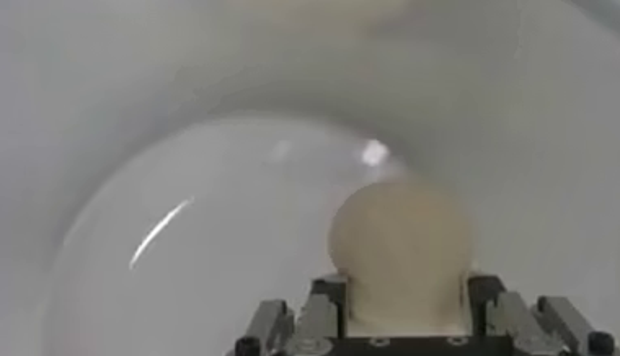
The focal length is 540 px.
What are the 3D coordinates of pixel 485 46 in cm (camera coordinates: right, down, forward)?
(15.8, -11.8, 46.9)

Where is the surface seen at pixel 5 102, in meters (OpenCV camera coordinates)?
(-0.213, -0.054, 0.411)

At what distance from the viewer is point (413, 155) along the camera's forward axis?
17.96 inches

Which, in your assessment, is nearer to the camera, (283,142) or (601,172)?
(283,142)

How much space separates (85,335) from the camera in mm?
407

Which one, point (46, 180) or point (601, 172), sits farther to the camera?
point (601, 172)

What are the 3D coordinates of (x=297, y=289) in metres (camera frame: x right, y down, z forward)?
(-0.008, 0.088, 0.437)

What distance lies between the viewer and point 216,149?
420 mm

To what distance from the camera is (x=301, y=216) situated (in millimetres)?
437

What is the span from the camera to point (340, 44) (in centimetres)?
44.8

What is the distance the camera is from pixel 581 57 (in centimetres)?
48.4

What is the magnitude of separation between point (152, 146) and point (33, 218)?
96 millimetres

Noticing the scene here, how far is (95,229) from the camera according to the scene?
40.8 cm

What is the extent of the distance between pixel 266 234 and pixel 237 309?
0.061 metres

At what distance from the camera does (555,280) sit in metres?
0.477

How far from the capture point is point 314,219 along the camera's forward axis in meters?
0.439

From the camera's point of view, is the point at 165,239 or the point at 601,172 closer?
the point at 165,239

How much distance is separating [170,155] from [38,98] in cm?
10.1

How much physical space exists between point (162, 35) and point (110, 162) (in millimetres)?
103

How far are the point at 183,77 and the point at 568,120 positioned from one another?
0.344 m
